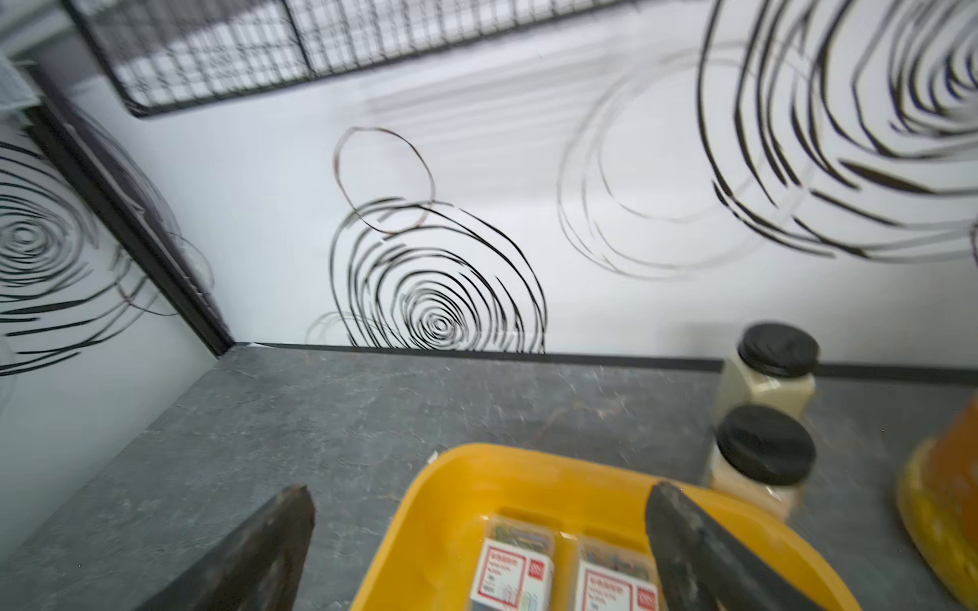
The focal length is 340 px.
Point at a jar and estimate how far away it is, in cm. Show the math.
Position in the image: (762, 452)
Edge pixels: (743, 499), (782, 412)
Size in the image = √((782 − 743)² + (499 − 412)²) = 95 px
Real size ≈ 5.1 cm
Distance = focal length × real size / size in the image = 340 × 5.1 / 95 = 18.3 cm
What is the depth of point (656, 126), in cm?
28.9
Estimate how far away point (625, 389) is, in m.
0.360
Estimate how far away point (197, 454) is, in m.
0.416
